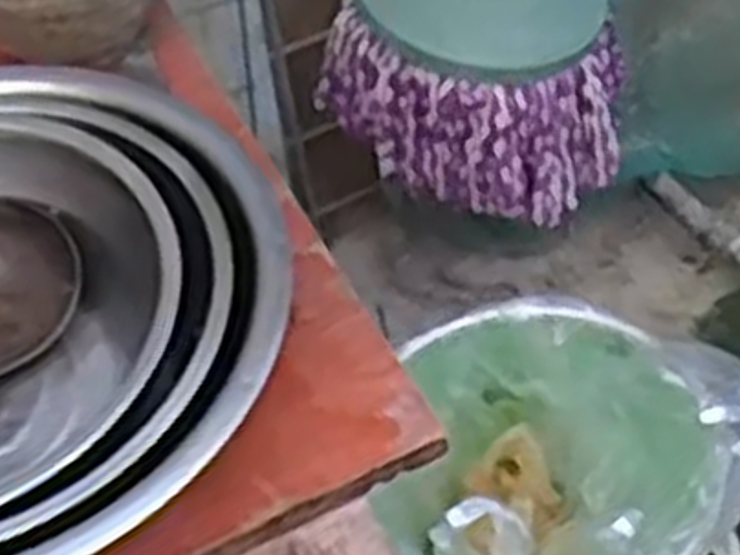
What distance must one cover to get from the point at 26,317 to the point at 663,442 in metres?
0.358

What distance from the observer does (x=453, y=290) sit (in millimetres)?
1159

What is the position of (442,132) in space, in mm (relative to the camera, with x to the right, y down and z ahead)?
(44, -89, 874)

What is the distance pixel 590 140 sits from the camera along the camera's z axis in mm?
905

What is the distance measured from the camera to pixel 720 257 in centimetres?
115.1

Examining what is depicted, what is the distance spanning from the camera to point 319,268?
0.735 meters

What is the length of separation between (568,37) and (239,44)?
258 mm

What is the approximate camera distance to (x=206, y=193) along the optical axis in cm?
67.6

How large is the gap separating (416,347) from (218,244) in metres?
0.221

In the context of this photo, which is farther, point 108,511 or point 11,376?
point 11,376

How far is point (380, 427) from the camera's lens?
0.688 meters

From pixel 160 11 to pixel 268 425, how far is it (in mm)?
304

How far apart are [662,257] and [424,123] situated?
0.368 meters

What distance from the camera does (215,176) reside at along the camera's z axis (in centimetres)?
68.5

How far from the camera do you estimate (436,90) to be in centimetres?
85.2

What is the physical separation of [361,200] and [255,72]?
0.518 feet

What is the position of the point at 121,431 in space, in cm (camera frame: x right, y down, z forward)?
(-10.3, 6.4, 61.6)

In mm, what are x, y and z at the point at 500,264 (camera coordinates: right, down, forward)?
(107, -10, 1164)

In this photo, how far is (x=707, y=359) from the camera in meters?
0.802
